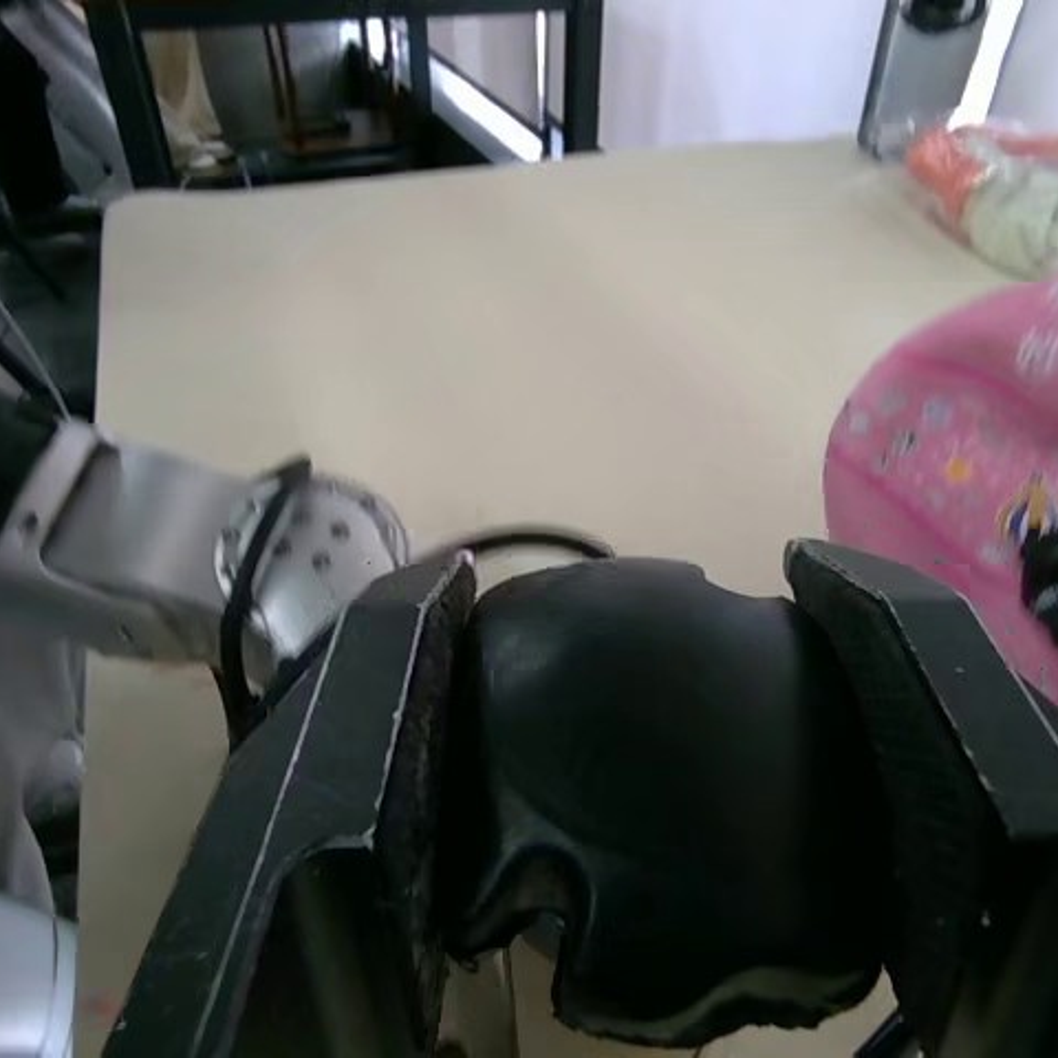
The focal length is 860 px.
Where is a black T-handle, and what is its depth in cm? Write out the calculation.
Pixel: (644, 825)
Opposite edges: (457, 803), (880, 803)
Size in pixels = 880 − 457 = 423 px
True size ≈ 3.5 cm
Depth = focal length × true size ÷ size in pixels = 860 × 3.5 ÷ 423 = 7.1 cm
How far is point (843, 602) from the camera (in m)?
0.080
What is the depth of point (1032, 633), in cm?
25.8
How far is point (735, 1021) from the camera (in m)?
0.065
